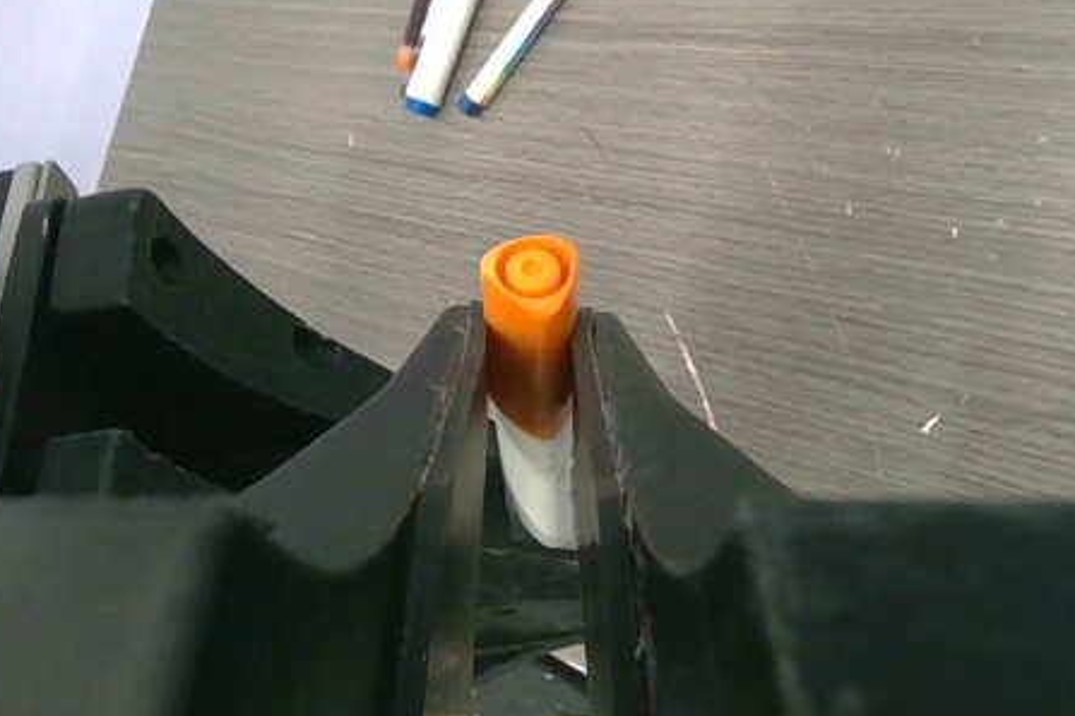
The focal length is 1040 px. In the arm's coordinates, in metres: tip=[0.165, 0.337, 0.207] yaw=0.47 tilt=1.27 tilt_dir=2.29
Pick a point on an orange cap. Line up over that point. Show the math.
Orange cap: at (527, 265)
Going straight down, the gripper lands at: (527, 337)
Offset right in the picture ≈ 0.015 m
Offset up in the picture ≈ 0.003 m
Picture right, in the arm's axes = (cos(yaw), sin(yaw)) = (cos(0.47), sin(0.47)) = (0.892, 0.453)
Picture up, in the arm's axes = (-sin(yaw), cos(yaw)) = (-0.453, 0.892)
Move = offset right × picture right + offset up × picture up = 0.015 × (0.892, 0.453) + 0.003 × (-0.453, 0.892) = (0.012, 0.009) m
Goal = tip + move = (0.165, 0.337) + (0.012, 0.009) = (0.177, 0.346) m
Distance to move = √(0.012² + 0.009²) = 0.015 m
Lined up before the move (within 0.02 m)? 0.015 < 0.02, so yes
